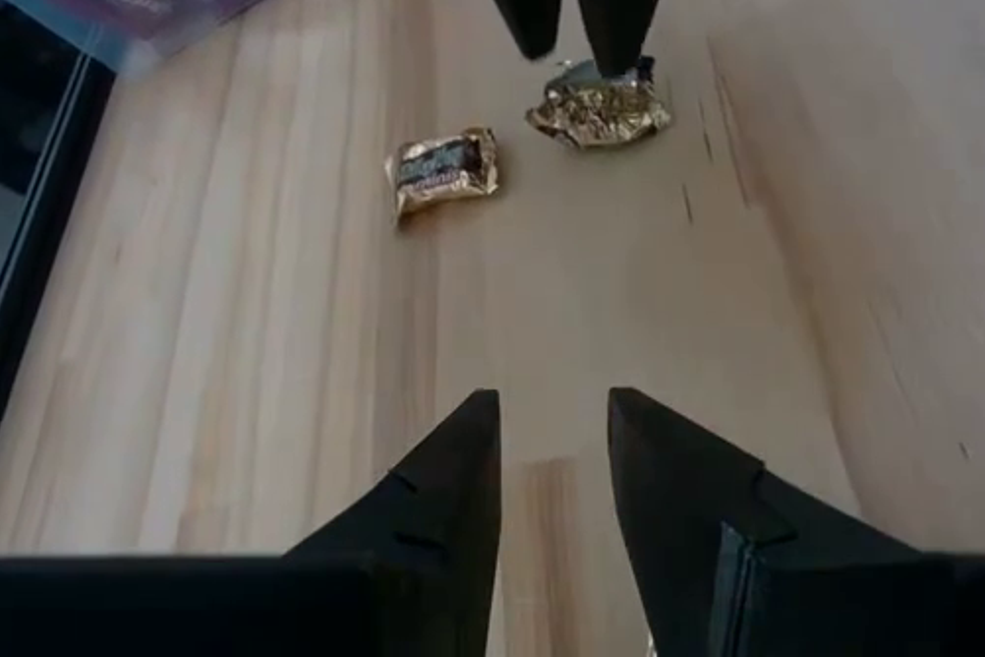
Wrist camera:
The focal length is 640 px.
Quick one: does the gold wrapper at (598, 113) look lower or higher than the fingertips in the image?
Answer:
higher
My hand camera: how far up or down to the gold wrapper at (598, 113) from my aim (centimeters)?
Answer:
4.4 up
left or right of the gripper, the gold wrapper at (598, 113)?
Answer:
right
